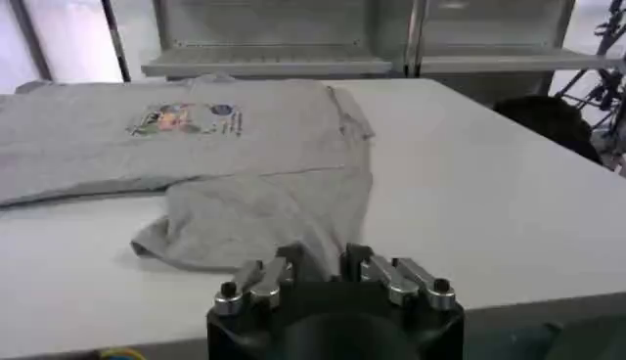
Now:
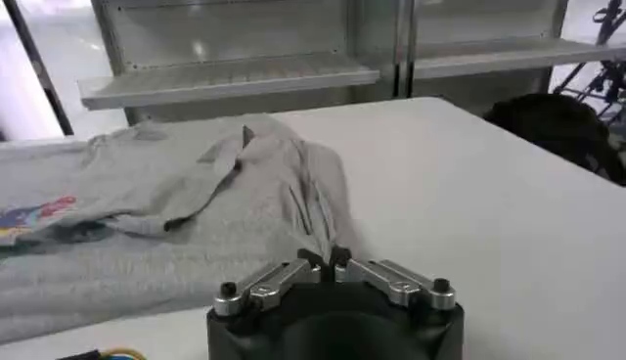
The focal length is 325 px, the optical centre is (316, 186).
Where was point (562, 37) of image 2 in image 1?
[564, 47]
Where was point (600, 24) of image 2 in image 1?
[600, 37]
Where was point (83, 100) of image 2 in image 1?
[142, 67]
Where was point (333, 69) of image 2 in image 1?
[351, 59]
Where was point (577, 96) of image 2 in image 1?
[577, 103]
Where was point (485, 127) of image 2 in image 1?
[457, 97]
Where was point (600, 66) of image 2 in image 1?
[600, 74]
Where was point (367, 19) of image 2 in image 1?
[385, 17]
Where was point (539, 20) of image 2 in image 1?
[543, 28]
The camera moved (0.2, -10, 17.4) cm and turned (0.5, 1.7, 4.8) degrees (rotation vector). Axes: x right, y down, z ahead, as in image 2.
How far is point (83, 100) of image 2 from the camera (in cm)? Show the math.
In image 1: (142, 67)
Lens distortion: small
With the camera's turn undone = (142, 67) rotated by (-0.5, -1.7, -4.8) degrees = (121, 84)
Shift in x = 121 - 83 = 38 px
Pixels from centre = 121 - 316 = -195 px
Depth = (focal length * move right - pixels from centre * move ahead) / shift = (325 * 0.2 - (-195) * 17.4) / 38 = (65 - (-3393)) / 38 = 3458 / 38 = 91.0 cm
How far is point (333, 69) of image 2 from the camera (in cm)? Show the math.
In image 1: (351, 59)
Lens distortion: small
With the camera's turn undone = (351, 59) rotated by (-0.5, -1.7, -4.8) degrees = (331, 60)
Shift in y = 60 - 69 = -9 px, too small to triangulate
Depth ≈ 109.0 cm
